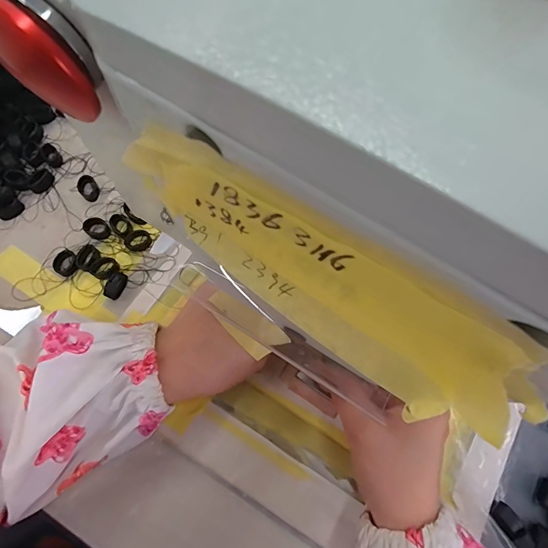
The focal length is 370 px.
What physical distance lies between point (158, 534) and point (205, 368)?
121 millimetres

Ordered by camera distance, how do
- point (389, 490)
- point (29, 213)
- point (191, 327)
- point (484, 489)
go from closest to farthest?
point (389, 490) < point (191, 327) < point (484, 489) < point (29, 213)

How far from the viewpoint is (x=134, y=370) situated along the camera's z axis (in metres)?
0.22

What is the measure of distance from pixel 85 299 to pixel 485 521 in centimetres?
33.6

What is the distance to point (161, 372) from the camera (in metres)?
0.23

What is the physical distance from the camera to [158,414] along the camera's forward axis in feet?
0.75

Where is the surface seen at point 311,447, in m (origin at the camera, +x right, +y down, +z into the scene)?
(0.027, 0.126, 0.267)

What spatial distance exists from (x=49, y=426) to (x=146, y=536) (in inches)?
4.37

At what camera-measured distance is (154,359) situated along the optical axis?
22.9 cm

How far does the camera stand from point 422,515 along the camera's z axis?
20.3 centimetres

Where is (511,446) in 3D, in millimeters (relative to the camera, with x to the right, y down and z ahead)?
(178, 130, 276)

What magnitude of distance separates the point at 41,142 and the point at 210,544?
0.35 m

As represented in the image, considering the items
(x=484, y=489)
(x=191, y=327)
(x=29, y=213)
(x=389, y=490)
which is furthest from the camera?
(x=29, y=213)

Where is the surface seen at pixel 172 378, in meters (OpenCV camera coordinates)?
(-0.064, 0.066, 0.231)

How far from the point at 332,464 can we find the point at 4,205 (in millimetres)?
331

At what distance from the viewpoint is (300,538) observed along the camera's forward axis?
0.828 ft

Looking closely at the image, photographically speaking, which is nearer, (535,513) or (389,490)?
(389,490)

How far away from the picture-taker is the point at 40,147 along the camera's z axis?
32.3 centimetres

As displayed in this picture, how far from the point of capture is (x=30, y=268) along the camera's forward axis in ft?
0.95

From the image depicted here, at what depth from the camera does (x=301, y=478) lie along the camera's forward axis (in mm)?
262

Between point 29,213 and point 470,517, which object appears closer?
point 470,517

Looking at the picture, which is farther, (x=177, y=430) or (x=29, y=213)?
(x=29, y=213)

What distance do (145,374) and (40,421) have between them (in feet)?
0.19
